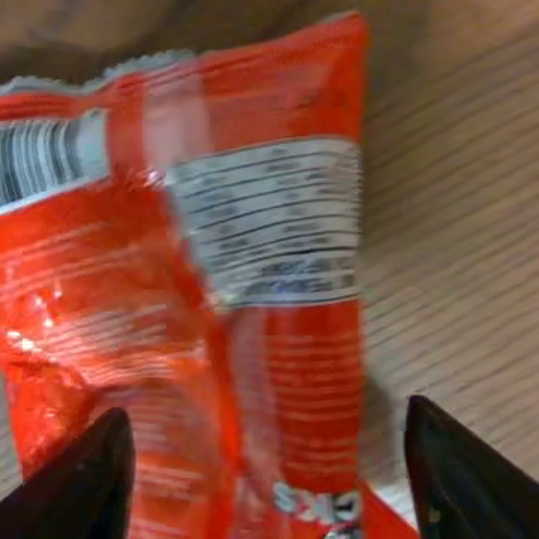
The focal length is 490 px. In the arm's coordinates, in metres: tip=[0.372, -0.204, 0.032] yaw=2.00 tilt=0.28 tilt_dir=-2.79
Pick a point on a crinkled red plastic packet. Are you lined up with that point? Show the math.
Crinkled red plastic packet: at (134, 201)
Going straight down, the gripper lands at: (254, 369)
Gap right in the picture ≈ -0.024 m
Gap up in the picture ≈ 0.047 m
Picture right, in the arm's axes = (cos(yaw), sin(yaw)) = (cos(2.00), sin(2.00)) = (-0.416, 0.909)
Picture up, in the arm's axes = (-sin(yaw), cos(yaw)) = (-0.909, -0.416)
Move = gap right × picture right + gap up × picture up = -0.024 × (-0.416, 0.909) + 0.047 × (-0.909, -0.416) = (-0.033, -0.041) m
Target = tip + move = (0.372, -0.204) + (-0.033, -0.041) = (0.339, -0.245) m
Length of the move = √((-0.033)² + (-0.041)²) = 0.053 m
Lined up (within 0.02 m)? 0.053 ≥ 0.02, so no
